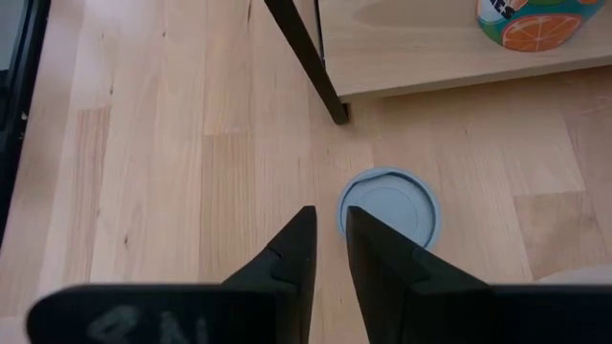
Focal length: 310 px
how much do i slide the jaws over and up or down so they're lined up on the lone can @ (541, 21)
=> Right: 126mm, up: 76mm.
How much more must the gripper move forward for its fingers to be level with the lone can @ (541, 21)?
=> ~99mm.
